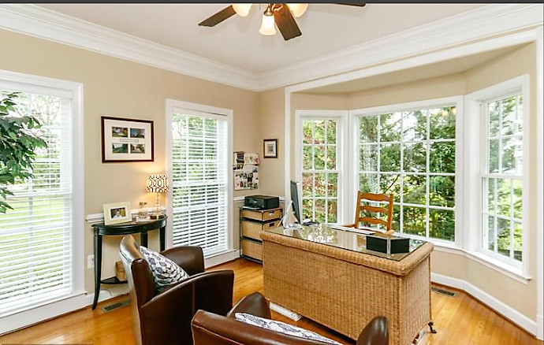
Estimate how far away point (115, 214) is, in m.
3.12
